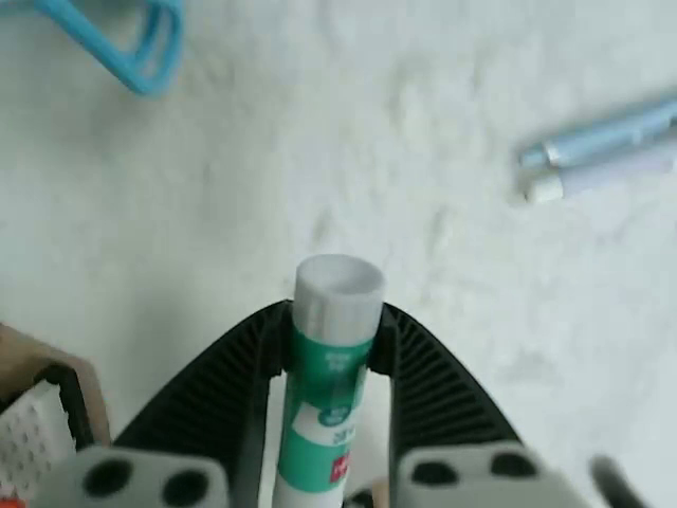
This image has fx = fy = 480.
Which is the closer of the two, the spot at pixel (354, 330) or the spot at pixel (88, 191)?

spot at pixel (354, 330)

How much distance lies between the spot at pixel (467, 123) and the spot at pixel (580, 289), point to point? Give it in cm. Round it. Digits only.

10

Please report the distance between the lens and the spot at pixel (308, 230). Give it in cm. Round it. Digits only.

24

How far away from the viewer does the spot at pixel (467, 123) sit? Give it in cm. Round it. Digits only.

23

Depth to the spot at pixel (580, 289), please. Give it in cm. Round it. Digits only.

24

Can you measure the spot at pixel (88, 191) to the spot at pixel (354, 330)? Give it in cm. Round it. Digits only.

19

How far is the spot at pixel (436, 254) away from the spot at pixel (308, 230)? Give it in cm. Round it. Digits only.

7

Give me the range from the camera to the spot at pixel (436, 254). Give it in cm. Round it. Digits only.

24

